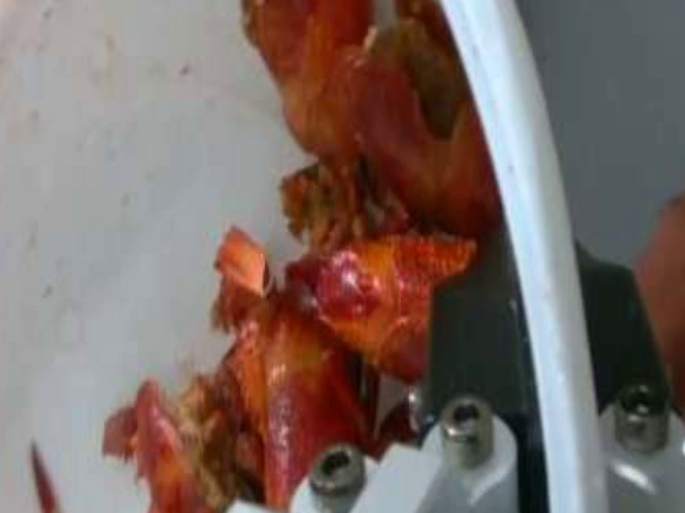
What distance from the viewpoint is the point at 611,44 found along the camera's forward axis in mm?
330

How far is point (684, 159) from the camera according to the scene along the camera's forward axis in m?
0.286

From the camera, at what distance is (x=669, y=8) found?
0.301 meters

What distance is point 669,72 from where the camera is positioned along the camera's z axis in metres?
0.297

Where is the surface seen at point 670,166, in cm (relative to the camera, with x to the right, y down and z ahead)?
(15.5, -3.1, 29.2)

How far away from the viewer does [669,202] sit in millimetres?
290

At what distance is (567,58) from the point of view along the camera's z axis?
1.169 ft

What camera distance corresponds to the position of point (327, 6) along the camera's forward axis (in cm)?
16.8

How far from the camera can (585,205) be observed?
1.095 feet

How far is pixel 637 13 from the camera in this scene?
317 mm
